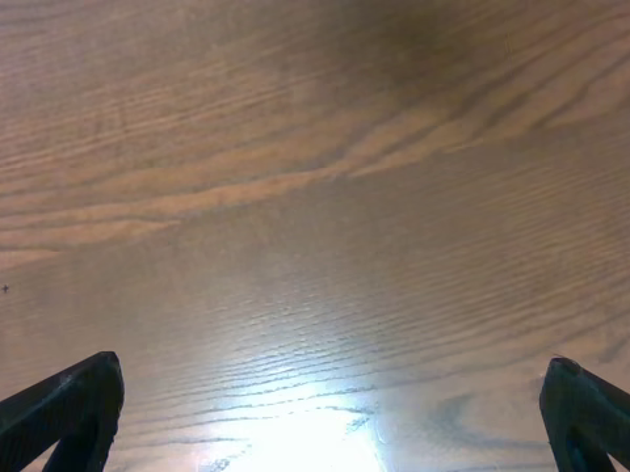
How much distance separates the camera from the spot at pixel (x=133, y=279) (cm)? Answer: 35.0 centimetres
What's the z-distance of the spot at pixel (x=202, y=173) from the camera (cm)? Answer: 34.6 centimetres
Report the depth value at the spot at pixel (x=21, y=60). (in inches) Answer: 14.6 inches
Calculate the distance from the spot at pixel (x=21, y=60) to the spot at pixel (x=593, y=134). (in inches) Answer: 18.4 inches
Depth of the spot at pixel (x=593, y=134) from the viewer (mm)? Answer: 307 millimetres
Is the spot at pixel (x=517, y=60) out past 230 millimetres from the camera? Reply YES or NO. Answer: YES
